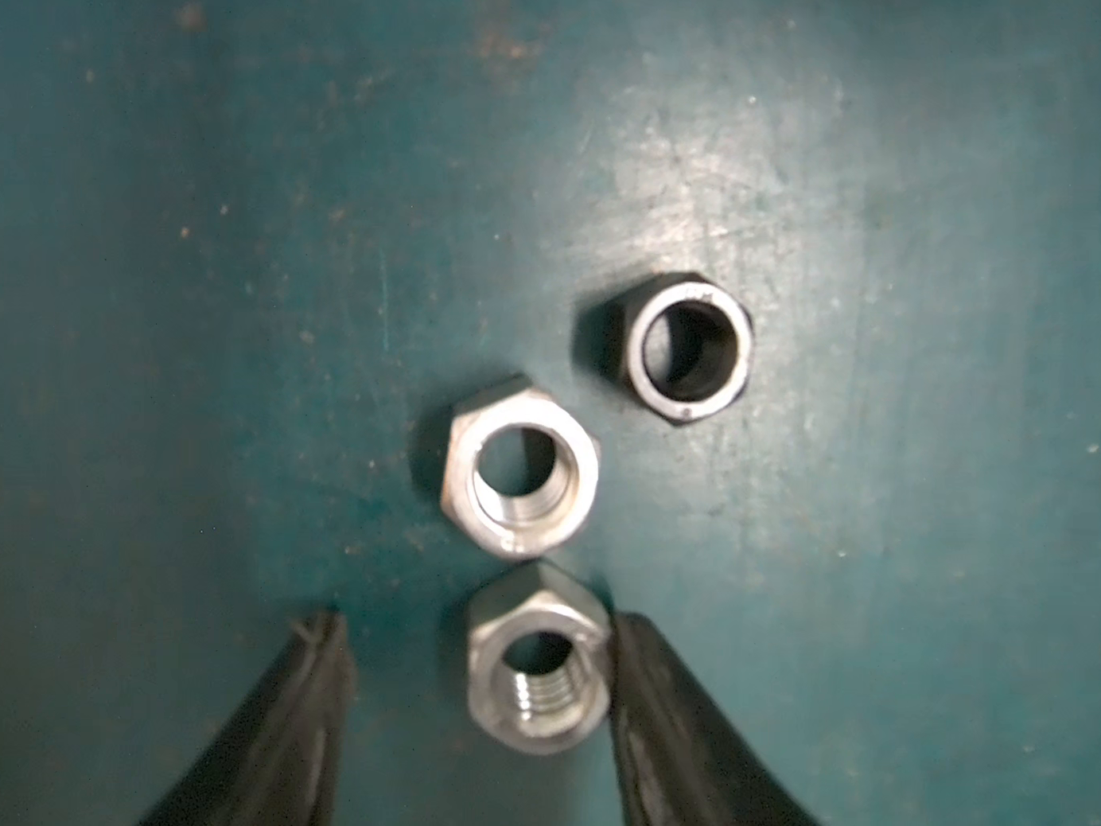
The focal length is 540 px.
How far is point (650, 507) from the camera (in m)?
0.10
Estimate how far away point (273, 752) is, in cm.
6.7
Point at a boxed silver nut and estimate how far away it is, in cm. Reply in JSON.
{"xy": [686, 378], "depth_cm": 9.0}
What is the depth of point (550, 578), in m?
0.09
